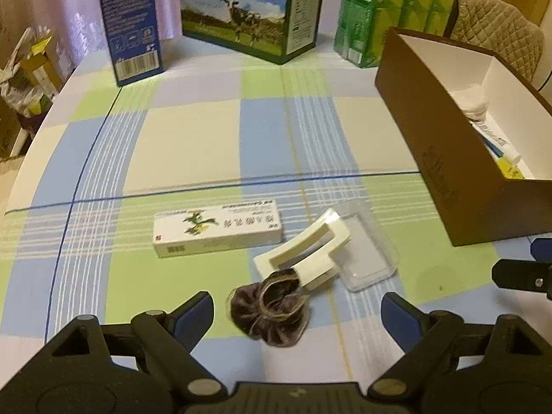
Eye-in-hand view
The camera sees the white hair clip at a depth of 29.8 cm.
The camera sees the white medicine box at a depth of 29.5 cm.
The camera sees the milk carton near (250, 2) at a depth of 45.5 cm.
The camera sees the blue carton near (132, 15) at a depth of 37.4 cm.
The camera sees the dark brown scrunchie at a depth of 23.3 cm.
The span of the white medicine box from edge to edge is 4.5 cm.
